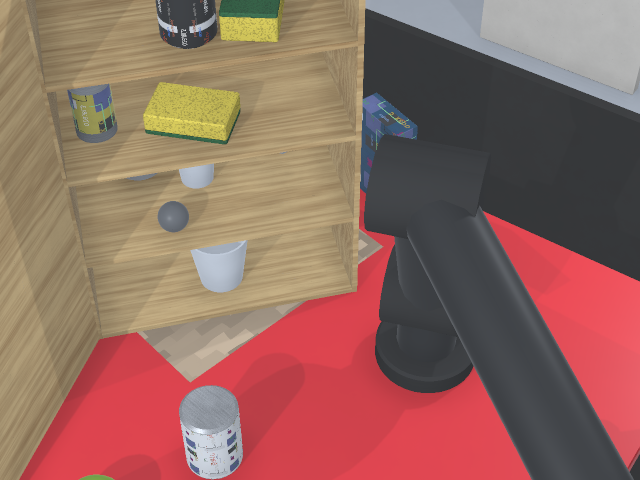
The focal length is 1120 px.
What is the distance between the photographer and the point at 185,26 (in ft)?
4.253

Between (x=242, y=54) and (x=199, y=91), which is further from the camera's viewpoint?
(x=199, y=91)

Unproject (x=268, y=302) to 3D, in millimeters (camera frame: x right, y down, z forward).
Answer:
(-76, 92, 1640)

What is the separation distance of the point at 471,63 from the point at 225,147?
0.599 meters

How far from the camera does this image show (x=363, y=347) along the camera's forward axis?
159.1 centimetres

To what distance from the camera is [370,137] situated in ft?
5.632

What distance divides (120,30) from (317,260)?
507mm

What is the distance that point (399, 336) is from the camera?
1.535 meters

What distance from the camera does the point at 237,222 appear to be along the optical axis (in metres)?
1.545

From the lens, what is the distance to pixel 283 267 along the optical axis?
1688mm

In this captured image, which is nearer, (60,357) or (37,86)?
(37,86)

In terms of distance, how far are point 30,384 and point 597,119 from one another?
96.4cm

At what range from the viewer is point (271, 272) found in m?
1.681

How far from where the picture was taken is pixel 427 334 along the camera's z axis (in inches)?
58.52

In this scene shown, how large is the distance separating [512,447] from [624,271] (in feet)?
1.944

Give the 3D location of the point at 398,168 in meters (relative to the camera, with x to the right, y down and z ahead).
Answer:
(0.082, -0.075, 1.169)

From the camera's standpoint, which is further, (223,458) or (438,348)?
(438,348)
